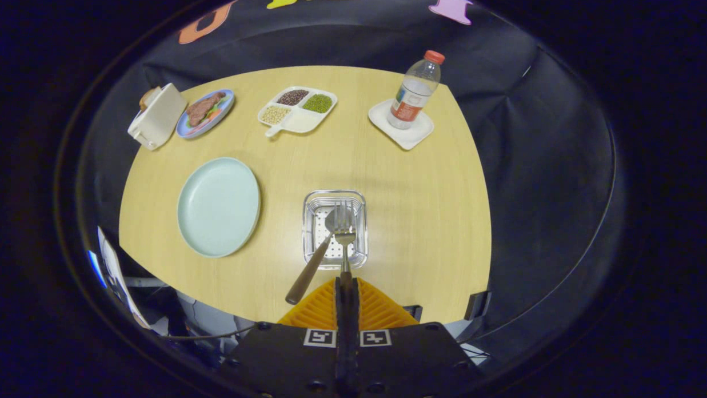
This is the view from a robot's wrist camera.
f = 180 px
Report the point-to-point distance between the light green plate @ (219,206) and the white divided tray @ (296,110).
I'd say 28.5 cm.
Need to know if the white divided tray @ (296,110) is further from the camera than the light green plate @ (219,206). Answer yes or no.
yes
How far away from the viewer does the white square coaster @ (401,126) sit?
It's roughly 35.4 cm from the lens.
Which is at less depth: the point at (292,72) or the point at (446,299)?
It looks like the point at (446,299) is nearer.
